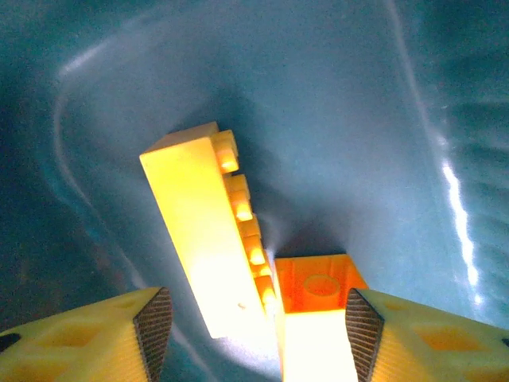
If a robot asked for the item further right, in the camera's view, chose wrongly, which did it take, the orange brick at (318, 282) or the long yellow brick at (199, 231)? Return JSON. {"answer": "the long yellow brick"}
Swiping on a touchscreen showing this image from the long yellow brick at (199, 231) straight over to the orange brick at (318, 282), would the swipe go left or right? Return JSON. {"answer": "right"}
